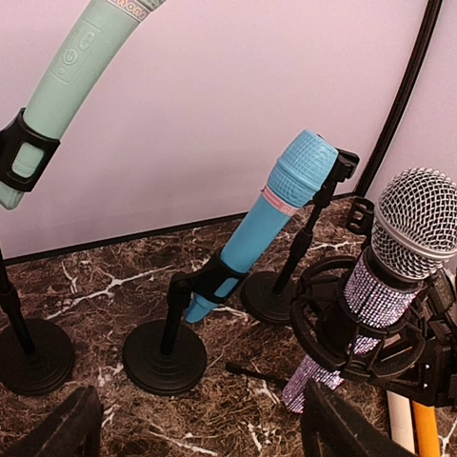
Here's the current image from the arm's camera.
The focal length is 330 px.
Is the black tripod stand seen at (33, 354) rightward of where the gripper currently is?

no

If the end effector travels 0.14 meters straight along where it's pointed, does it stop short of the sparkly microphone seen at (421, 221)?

no

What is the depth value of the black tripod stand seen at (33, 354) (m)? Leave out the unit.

0.357

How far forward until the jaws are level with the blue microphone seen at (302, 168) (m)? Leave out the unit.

0.187

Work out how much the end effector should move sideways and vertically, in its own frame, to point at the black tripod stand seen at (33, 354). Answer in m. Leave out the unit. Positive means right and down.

-0.205, 0.201

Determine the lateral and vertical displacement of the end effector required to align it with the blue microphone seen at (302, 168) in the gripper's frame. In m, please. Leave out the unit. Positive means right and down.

0.084, -0.030

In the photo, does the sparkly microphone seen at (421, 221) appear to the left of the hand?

no

